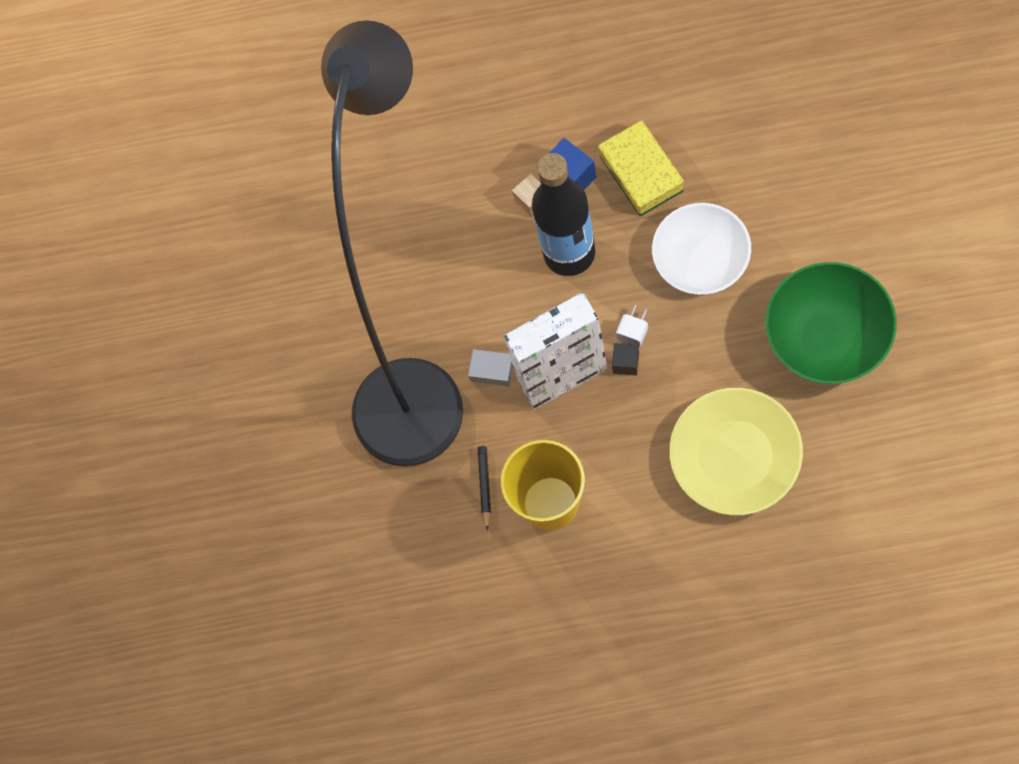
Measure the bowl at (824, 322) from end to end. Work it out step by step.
Physical size ≈ 14.0 cm
Opposite edges: (765, 322), (896, 322)
Apparent size = 896 − 765 = 131 px
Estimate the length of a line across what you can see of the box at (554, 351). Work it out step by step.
Physical size ≈ 9.9 cm
Opposite edges: (516, 373), (599, 328)
Apparent size = √((599 − 516)² + (373 − 328)²) = 94 px
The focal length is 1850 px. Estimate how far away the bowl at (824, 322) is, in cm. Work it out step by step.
Distance from the camera = focal length × physical size / apparent size = 1850 × 14.0 / 131 = 197.7 cm
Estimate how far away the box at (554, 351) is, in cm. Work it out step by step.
Distance from the camera = focal length × physical size / apparent size = 1850 × 9.9 / 94 = 194.8 cm
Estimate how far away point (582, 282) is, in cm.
209.3
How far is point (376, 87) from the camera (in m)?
1.74
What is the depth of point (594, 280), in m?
2.09
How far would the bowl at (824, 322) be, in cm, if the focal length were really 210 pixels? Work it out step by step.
Distance from the camera = focal length × physical size / apparent size = 210 × 14.0 / 131 = 22.4 cm
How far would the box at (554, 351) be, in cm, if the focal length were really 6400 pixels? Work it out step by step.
Distance from the camera = focal length × physical size / apparent size = 6400 × 9.9 / 94 = 674.0 cm
